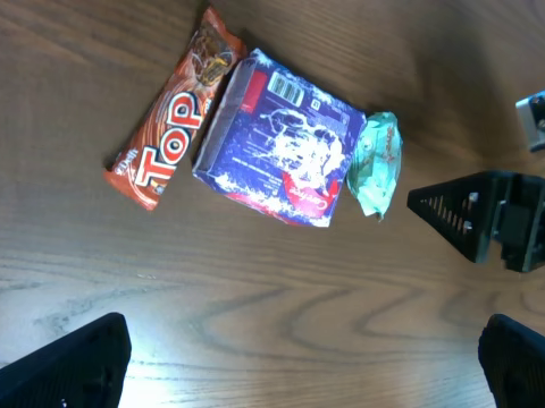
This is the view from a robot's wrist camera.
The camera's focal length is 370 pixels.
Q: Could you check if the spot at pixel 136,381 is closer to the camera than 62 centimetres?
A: yes
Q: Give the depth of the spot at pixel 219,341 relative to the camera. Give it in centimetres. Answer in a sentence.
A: The spot at pixel 219,341 sits 36.7 centimetres from the camera.
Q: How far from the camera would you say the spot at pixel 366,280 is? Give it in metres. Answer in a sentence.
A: The range from the camera to the spot at pixel 366,280 is 0.429 metres.
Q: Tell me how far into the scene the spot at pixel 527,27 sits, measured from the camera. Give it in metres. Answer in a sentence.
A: From where the picture was taken, the spot at pixel 527,27 is about 0.525 metres away.
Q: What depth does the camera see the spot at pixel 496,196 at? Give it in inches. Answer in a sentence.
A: The camera sees the spot at pixel 496,196 at a depth of 9.1 inches.
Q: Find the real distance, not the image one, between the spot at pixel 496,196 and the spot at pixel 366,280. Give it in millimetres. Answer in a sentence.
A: The spot at pixel 496,196 and the spot at pixel 366,280 sit about 222 millimetres from each other.
